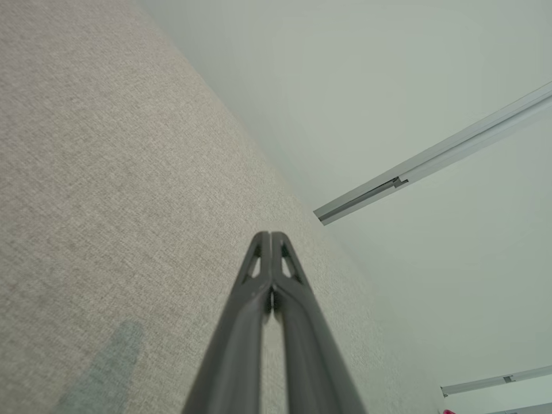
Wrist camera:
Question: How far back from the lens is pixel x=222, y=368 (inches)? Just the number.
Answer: 2.2

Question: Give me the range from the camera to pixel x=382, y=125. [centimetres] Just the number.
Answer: 65.8

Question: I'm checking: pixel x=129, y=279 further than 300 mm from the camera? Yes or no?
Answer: No

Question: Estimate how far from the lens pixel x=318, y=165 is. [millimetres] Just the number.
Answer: 731

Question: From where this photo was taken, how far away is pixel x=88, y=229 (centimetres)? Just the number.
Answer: 14.9

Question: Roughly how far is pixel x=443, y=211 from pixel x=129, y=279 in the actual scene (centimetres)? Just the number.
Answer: 79.5

